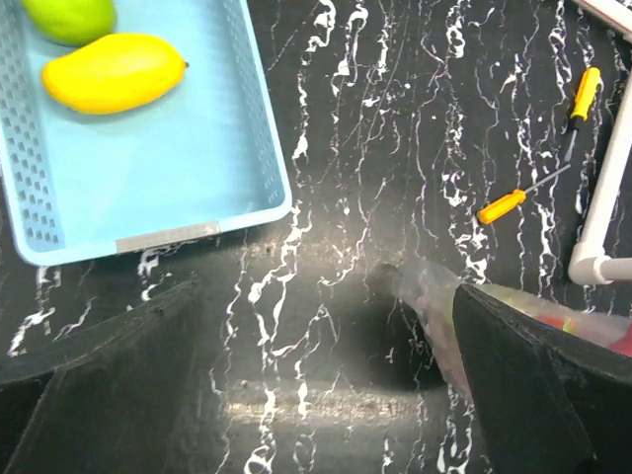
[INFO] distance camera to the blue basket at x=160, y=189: 0.42 m
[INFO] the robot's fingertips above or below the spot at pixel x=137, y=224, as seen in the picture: below
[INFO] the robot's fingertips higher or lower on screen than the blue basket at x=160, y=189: lower
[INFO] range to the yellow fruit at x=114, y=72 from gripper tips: 0.34 m
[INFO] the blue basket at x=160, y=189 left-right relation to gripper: left
